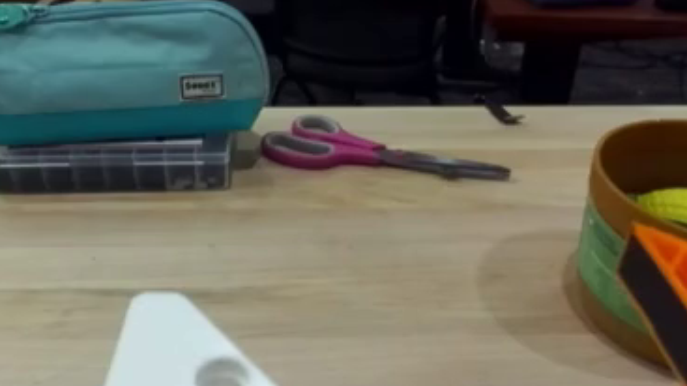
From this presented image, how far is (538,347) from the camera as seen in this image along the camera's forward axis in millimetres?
407

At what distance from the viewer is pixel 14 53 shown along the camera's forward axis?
501 mm

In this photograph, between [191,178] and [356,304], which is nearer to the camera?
[356,304]

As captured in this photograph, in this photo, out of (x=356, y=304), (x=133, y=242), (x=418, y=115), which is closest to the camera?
(x=356, y=304)

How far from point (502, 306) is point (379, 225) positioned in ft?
0.370

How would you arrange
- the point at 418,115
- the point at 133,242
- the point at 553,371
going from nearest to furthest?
the point at 553,371
the point at 133,242
the point at 418,115

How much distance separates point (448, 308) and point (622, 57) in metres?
3.149

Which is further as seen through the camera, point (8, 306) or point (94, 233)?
point (94, 233)

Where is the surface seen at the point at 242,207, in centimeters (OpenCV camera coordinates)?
(-7.8, 1.1, 52.3)

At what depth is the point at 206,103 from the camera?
53.5 centimetres

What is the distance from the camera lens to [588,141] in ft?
2.065

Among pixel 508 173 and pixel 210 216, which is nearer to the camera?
pixel 210 216

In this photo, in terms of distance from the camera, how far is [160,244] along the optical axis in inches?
18.88

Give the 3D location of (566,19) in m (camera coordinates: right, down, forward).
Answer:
(0.403, -0.314, 1.267)

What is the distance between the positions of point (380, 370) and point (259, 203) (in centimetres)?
19.0

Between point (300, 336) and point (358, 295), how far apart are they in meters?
0.053

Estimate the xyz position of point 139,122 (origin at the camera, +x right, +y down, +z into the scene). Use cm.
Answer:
(-16.2, -5.6, 53.4)

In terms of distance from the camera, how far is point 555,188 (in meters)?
0.561

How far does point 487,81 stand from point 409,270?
8.095 feet

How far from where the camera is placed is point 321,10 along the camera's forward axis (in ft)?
5.933

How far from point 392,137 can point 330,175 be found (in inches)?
3.43

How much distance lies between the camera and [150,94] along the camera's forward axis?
0.522 metres

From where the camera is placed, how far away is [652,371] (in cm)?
39.5
